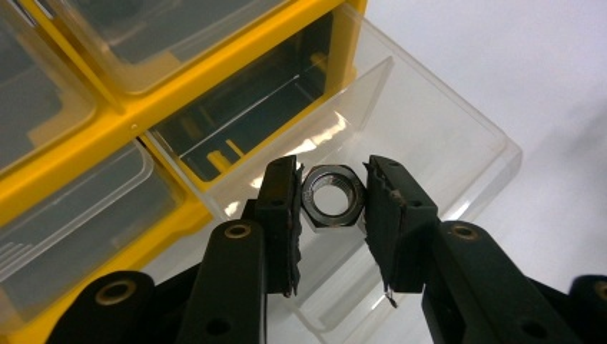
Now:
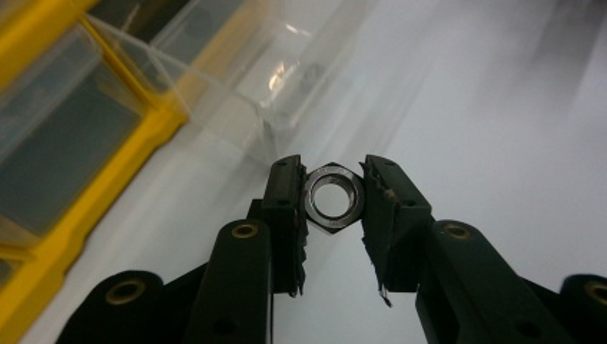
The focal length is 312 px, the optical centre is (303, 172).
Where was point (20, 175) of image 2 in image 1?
[20, 274]
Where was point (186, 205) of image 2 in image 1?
hidden
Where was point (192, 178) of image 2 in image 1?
hidden
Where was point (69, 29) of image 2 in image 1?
[123, 147]
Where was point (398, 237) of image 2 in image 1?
on the gripper
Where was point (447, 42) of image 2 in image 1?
[536, 202]
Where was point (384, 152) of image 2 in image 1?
hidden
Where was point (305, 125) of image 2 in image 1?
[351, 258]
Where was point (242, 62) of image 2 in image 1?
[302, 161]
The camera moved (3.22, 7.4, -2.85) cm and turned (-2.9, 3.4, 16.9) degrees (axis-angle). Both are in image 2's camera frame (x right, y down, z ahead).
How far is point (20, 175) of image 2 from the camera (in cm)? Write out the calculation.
Same point in image 1: (20, 274)
Lens distortion: small
With the camera's turn undone = (20, 274) rotated by (2.9, -3.4, -16.9) degrees = (34, 344)
Shift in y = 344 − 175 = 169 px
Pixels from centre = 344 − 172 = 172 px
Depth = (focal length × move down − pixels from centre × move ahead) / shift = (312 × 7.4 − 172 × (-2.85)) / 169 = (2308.8 − (-490.2)) / 169 = 2799 / 169 = 16.6 cm
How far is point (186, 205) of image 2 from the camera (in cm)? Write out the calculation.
Same point in image 1: hidden, so can't triangulate
Depth ≈ 22.4 cm
